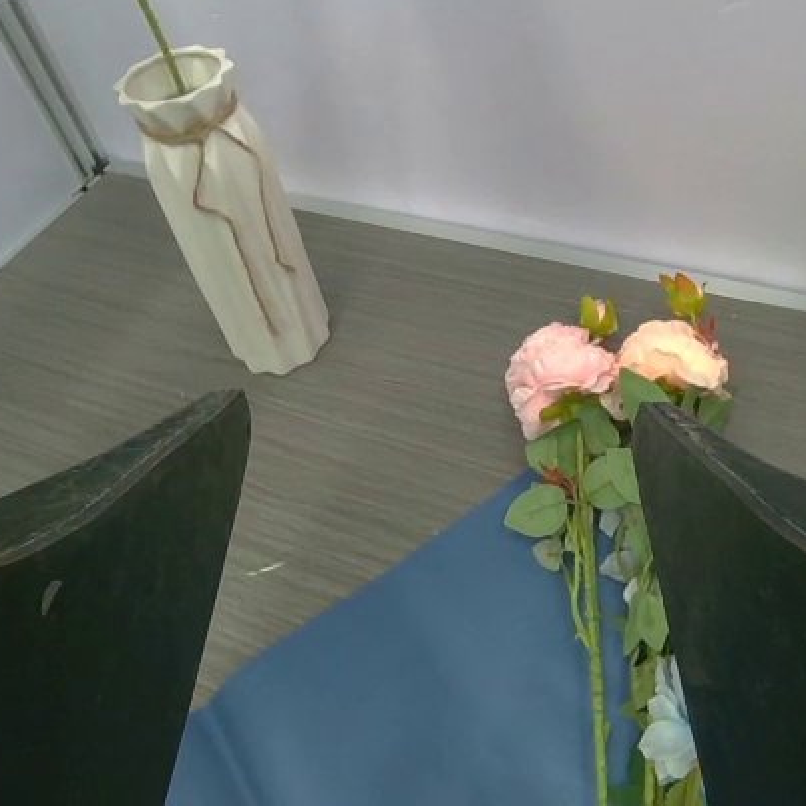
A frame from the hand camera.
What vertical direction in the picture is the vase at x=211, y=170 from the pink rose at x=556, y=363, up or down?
up

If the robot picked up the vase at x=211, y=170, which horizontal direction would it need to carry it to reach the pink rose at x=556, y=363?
right

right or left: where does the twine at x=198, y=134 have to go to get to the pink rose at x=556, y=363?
right

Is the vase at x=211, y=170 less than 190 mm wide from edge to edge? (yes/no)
yes

